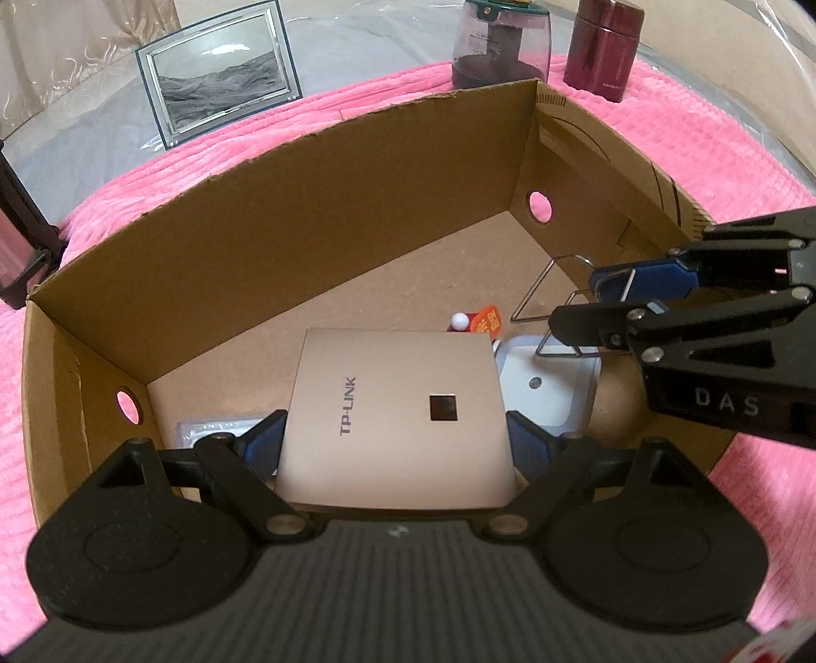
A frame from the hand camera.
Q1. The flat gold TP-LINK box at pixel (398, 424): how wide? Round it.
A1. 8 cm.

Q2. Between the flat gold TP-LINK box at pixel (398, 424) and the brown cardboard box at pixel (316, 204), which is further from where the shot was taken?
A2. The brown cardboard box.

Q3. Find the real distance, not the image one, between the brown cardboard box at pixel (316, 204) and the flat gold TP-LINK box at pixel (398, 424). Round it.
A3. 13 cm.

